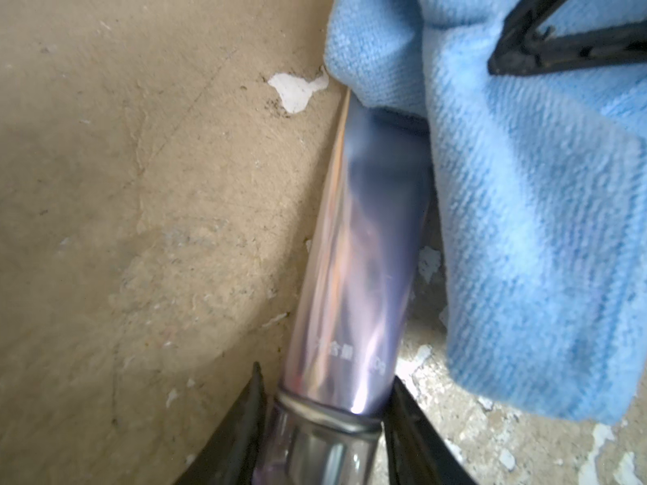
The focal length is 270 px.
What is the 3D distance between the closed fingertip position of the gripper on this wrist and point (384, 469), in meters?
0.04

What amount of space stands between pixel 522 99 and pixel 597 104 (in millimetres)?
30

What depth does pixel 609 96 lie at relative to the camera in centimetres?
8.6

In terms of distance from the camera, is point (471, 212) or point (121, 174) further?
point (121, 174)

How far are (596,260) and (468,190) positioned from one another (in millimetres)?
34

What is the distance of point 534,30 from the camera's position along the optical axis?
85 millimetres

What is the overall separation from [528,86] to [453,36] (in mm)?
28

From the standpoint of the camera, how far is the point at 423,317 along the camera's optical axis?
0.12 metres

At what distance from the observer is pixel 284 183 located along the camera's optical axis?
11.8 centimetres

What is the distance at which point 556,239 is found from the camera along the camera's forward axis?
0.223ft

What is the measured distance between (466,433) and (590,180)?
10.0 cm

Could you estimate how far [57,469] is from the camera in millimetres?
85

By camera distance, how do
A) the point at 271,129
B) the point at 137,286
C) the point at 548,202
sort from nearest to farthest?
the point at 548,202 → the point at 137,286 → the point at 271,129

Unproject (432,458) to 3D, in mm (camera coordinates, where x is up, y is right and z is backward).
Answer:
(-46, 25, -62)

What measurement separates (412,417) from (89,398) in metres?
0.10

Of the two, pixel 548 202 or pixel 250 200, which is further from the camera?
pixel 250 200

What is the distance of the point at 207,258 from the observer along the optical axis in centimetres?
10.6

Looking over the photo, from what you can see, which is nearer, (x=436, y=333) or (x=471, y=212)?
(x=471, y=212)

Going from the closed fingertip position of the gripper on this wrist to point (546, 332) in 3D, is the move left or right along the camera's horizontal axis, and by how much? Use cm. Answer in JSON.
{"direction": "right", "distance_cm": 5.4}

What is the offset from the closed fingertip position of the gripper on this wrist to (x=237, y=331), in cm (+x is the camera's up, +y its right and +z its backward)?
(1.8, -3.4, -0.7)

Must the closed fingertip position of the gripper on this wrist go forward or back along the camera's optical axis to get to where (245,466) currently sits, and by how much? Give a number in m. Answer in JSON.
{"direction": "back", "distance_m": 0.019}

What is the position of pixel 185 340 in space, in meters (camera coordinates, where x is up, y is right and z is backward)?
(-0.033, -0.049, -0.099)

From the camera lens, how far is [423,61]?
0.09m

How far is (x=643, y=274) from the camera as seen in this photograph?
0.206 ft

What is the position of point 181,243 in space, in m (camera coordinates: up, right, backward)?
(0.000, -0.054, -0.105)

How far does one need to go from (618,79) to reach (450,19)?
59 mm

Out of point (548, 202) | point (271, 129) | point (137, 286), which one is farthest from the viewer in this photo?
point (271, 129)
